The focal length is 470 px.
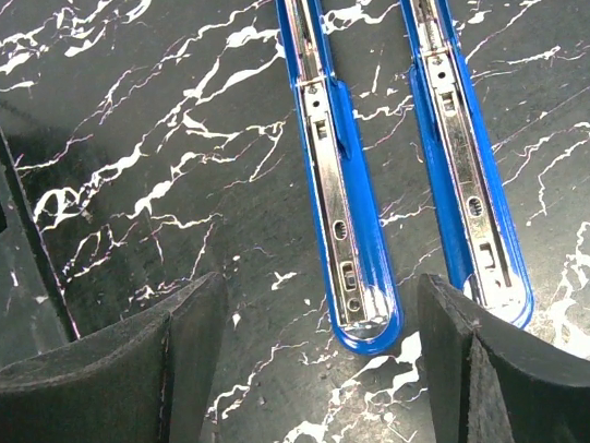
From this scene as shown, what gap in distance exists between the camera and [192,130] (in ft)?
1.015

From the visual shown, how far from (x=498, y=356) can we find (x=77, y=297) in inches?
11.46

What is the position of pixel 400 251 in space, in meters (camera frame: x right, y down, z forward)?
(0.057, 0.016, 0.247)

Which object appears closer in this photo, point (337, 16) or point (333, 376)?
point (333, 376)

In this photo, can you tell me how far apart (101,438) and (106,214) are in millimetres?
261

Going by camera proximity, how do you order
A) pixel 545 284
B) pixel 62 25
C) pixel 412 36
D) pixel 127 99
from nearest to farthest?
pixel 545 284, pixel 412 36, pixel 127 99, pixel 62 25

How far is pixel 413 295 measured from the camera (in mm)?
240

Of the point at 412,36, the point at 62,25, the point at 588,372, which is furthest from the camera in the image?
the point at 62,25

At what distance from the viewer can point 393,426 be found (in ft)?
0.753

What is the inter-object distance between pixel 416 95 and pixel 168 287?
0.182 m

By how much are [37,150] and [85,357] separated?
310 millimetres

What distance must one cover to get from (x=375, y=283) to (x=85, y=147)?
223 mm

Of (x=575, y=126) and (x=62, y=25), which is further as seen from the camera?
(x=62, y=25)

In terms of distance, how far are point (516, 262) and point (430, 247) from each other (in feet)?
0.143

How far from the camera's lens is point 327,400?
24.3 centimetres

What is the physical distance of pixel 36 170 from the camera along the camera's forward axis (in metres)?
0.346

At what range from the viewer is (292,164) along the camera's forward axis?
280 millimetres

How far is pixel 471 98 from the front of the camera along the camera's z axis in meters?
0.240

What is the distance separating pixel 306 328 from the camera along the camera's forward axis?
0.256m

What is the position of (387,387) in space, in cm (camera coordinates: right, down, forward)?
(4.7, 8.4, 23.4)

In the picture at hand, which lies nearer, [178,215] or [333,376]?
[333,376]

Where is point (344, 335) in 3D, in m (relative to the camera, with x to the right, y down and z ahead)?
(0.025, 0.058, 0.239)

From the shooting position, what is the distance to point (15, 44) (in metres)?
0.381
